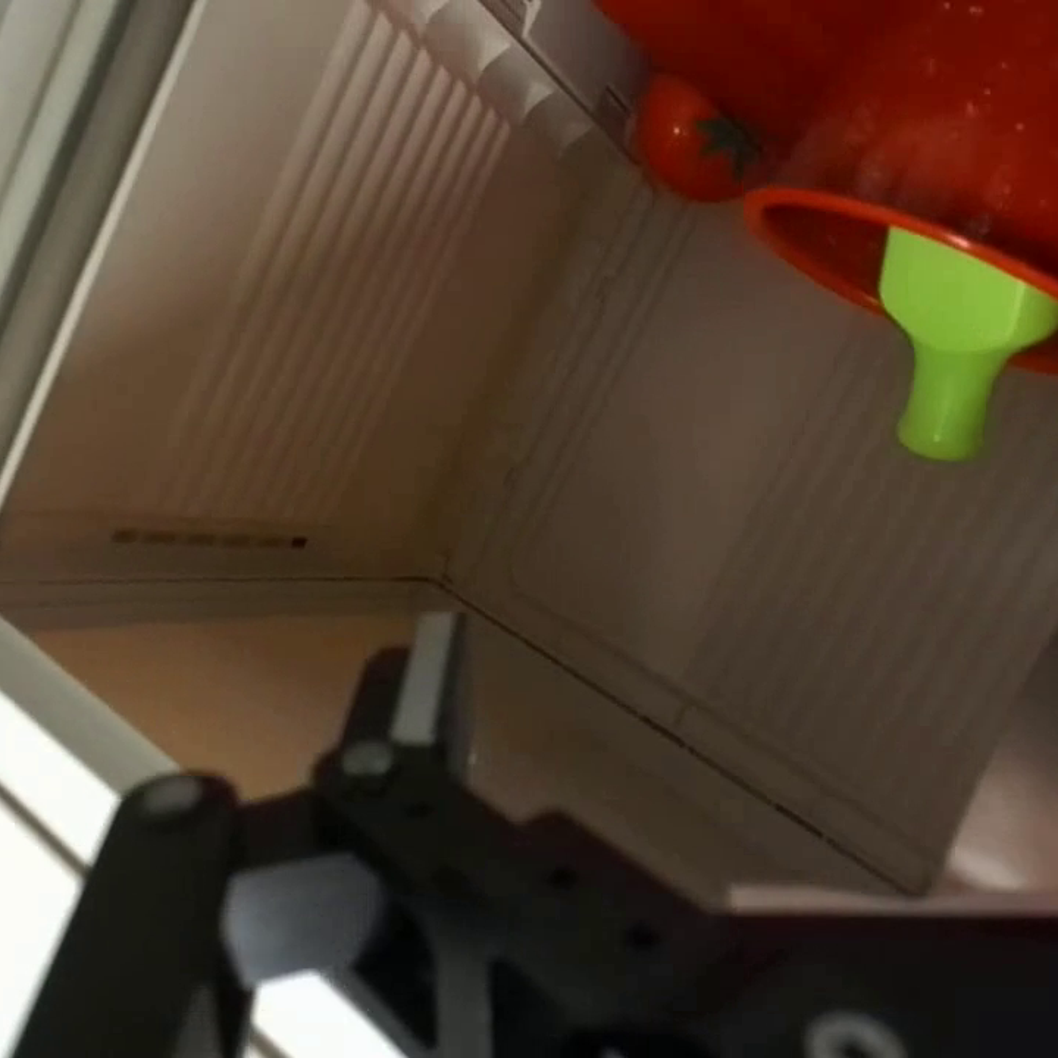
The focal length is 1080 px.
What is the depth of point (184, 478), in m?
0.352
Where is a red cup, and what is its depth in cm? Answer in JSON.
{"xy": [1021, 130], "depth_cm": 20.6}
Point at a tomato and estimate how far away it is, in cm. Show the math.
Position in the image: (695, 149)
Edge pixels: (660, 181), (718, 109)
Apparent span = √((718 − 660)² + (181 − 109)²) = 92 px
Real span ≈ 3.8 cm
Distance from the camera = focal length × real span ÷ apparent span = 1080 × 3.8 ÷ 92 = 44.6 cm
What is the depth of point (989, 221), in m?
0.206
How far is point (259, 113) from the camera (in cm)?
30.5
